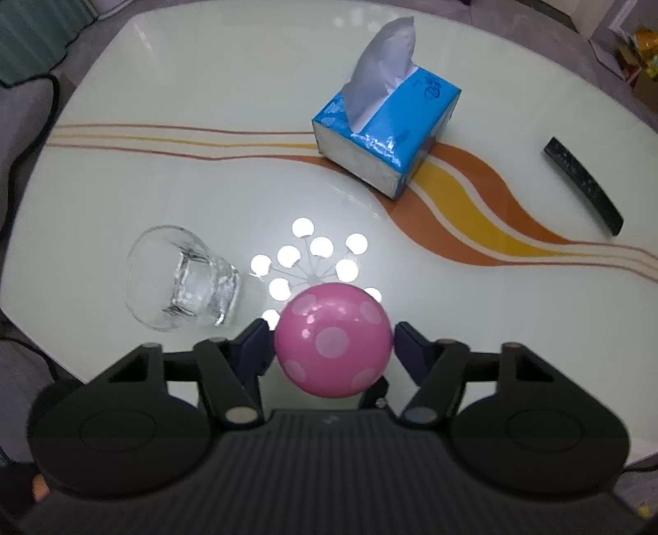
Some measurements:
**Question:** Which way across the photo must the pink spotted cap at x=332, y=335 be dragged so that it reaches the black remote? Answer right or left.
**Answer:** Right.

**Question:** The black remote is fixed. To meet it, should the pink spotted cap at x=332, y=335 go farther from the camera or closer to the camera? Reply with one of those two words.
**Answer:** Farther.

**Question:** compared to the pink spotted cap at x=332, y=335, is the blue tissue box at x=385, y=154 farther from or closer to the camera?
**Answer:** Farther.

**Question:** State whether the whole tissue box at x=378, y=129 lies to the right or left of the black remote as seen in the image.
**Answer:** Left.

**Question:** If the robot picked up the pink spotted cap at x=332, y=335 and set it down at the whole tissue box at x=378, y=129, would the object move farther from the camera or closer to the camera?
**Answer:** Farther.

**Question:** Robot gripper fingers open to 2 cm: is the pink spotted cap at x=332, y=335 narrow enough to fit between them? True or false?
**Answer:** False.

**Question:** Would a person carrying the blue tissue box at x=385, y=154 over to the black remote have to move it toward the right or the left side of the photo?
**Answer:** Right.

